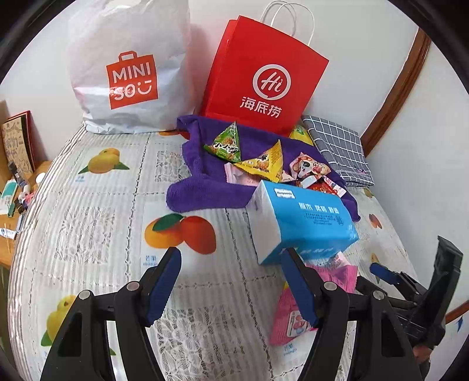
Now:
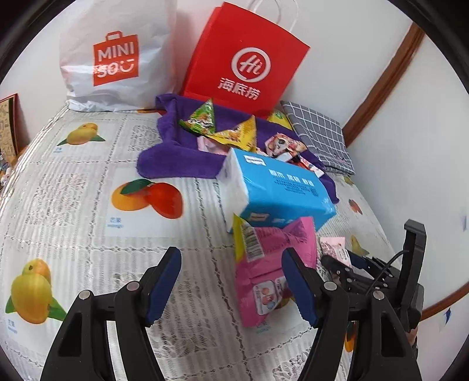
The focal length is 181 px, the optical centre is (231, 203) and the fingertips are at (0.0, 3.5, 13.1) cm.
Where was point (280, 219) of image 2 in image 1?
[308, 250]
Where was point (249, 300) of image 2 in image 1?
[280, 327]
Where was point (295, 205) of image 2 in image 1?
[322, 237]
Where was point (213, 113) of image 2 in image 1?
[237, 137]
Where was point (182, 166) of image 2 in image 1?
[212, 199]
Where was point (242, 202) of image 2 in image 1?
[274, 239]
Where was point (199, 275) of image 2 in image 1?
[234, 307]
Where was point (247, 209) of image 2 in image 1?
[279, 246]
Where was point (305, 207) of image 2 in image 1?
[331, 237]
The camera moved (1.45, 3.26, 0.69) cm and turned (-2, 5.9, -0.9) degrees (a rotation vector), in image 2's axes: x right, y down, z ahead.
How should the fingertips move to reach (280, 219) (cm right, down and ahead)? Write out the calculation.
Same point in image 1: (308, 250)
Lens distortion: too large to triangulate
Depth by eye ≈ 20.4 cm
Right of the camera ≈ 5.7 cm
Down from the camera ≈ 1.8 cm
From the fingertips = (right, down, depth) − fingertips = (5.7, 1.8, 20.4) − (0.0, 3.5, 13.1) = (5.7, -1.7, 7.3) cm
Is that point where the fingertips would close? no
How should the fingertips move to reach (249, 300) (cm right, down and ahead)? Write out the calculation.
Same point in image 1: (280, 327)
Lens distortion: too large to triangulate
Depth by eye ≈ 13.7 cm
Right of the camera ≈ 1.6 cm
Down from the camera ≈ 8.2 cm
From the fingertips = (right, down, depth) − fingertips = (1.6, 8.2, 13.7) − (0.0, 3.5, 13.1) = (1.6, 4.7, 0.6) cm
Is that point where the fingertips would close? no
